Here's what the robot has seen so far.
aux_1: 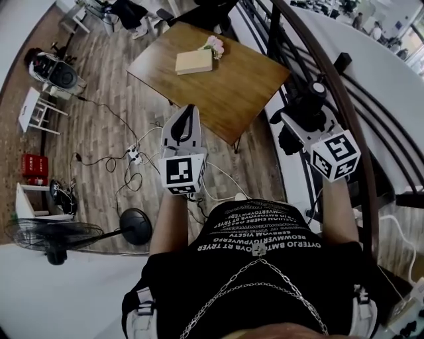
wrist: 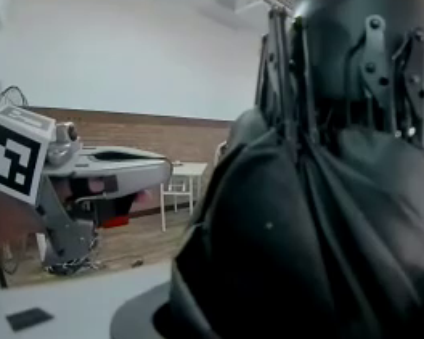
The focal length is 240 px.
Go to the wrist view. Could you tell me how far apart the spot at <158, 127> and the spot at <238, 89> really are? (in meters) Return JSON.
{"result_m": 1.48}
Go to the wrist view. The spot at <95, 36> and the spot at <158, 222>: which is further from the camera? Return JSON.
{"result": "spot at <158, 222>"}
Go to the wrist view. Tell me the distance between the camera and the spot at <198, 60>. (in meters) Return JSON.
{"result_m": 3.48}
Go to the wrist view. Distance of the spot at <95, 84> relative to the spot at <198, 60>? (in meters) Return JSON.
{"result_m": 1.44}
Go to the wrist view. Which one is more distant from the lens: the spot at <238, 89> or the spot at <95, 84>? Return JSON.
{"result": "spot at <238, 89>"}
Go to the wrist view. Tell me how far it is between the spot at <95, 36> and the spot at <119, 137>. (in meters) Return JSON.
{"result_m": 1.21}
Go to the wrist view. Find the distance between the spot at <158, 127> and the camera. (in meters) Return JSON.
{"result_m": 3.45}
